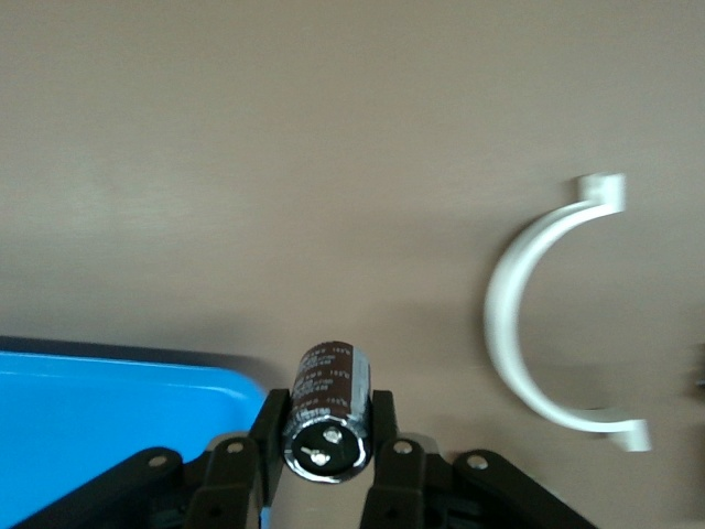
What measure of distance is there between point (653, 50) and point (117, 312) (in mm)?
413

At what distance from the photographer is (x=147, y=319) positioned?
291mm

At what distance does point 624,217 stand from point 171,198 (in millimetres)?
318

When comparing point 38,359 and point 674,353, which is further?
point 674,353

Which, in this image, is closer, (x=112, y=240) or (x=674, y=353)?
(x=112, y=240)

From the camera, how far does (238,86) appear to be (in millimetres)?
280

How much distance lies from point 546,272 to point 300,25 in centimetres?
24.0

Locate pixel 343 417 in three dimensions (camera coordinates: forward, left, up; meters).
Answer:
(0.127, 0.004, -0.044)

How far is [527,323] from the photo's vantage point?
0.31 meters

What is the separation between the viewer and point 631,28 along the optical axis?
29.3cm

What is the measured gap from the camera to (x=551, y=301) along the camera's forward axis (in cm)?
31.0

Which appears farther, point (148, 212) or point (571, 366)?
point (571, 366)

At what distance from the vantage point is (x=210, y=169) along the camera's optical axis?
0.932 feet

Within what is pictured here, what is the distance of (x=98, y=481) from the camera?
10.2cm

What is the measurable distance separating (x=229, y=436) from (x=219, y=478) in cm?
2.4

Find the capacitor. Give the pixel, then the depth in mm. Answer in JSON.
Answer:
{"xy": [327, 408], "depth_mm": 129}

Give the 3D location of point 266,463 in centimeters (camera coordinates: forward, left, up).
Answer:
(12.4, 2.6, -5.7)

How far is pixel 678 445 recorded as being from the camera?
330 millimetres
